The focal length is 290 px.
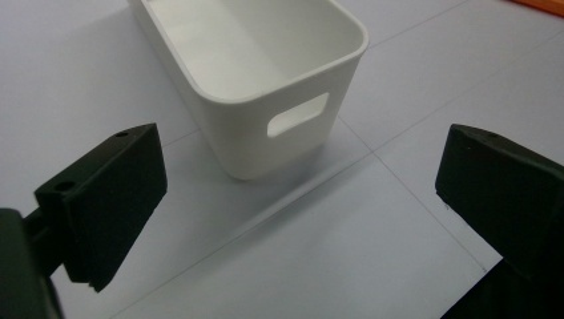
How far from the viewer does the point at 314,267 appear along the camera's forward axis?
179 mm

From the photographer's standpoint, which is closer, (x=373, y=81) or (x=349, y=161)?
(x=349, y=161)

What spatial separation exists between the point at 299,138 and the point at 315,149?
0.126ft

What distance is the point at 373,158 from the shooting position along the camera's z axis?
0.221 meters

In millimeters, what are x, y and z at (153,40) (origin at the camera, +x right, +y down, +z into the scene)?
(-97, -91, 220)

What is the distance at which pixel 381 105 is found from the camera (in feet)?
0.815

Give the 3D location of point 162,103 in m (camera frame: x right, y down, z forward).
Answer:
(-0.100, -0.048, 0.244)

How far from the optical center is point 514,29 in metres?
0.307

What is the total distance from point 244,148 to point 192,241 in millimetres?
72

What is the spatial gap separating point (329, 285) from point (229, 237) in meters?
0.069

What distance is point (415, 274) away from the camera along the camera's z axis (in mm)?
178

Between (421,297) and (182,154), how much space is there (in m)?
0.186

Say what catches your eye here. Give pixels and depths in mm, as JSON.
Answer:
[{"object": "white bin", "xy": [253, 53], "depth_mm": 272}]

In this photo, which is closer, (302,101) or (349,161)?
(302,101)

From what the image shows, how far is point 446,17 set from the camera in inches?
12.41

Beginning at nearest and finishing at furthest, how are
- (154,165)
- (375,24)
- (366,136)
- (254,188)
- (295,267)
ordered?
(154,165), (295,267), (254,188), (366,136), (375,24)

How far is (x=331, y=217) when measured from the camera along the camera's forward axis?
0.196 m

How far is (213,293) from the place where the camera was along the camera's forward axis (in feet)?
0.555
